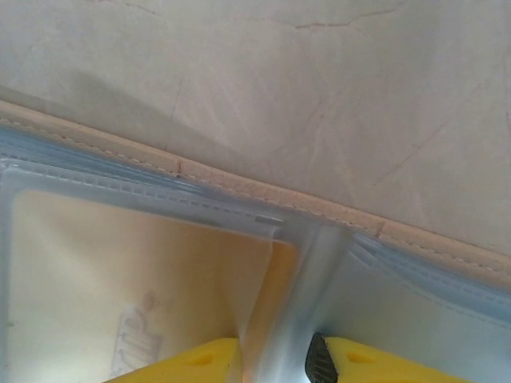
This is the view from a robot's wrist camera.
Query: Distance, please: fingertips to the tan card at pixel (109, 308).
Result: 4 cm from the fingertips.
